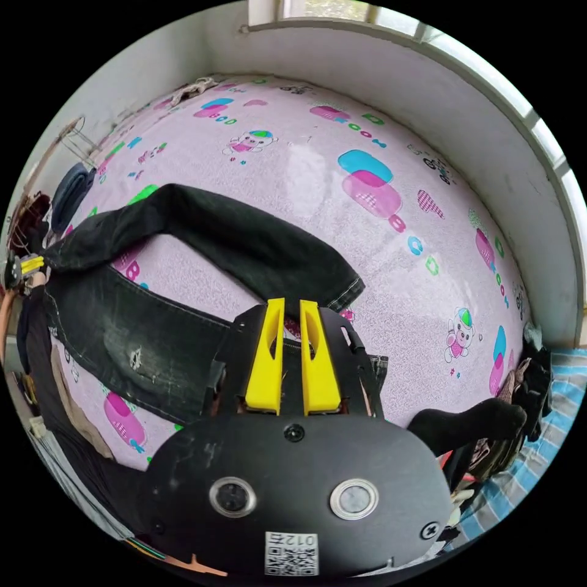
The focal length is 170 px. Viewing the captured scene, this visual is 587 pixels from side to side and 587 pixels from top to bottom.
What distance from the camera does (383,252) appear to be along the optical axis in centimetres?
38.3

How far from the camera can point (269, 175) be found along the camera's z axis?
393 millimetres

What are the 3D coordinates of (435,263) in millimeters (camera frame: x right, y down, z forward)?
(399, -110, 391)

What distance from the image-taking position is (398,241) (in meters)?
0.391

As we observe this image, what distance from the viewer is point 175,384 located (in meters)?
0.294

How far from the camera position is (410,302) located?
36.9cm

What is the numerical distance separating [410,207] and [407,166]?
0.235 m

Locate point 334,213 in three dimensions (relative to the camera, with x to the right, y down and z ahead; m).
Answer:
(0.096, -0.219, 0.387)

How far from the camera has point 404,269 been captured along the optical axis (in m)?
0.381

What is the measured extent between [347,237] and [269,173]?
0.280 meters

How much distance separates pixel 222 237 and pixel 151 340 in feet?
0.923

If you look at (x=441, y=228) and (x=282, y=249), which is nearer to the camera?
(x=282, y=249)

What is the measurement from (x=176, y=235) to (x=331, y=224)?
0.381 m

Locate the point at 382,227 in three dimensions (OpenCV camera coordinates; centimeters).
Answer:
(22.6, -19.3, 39.3)

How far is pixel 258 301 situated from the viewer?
1.101 ft

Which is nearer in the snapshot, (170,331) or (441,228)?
(170,331)

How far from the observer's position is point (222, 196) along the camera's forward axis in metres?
0.315

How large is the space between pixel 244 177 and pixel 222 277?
0.293 m

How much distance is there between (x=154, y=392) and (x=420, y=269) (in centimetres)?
73.0

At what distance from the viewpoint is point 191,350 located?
1.014ft
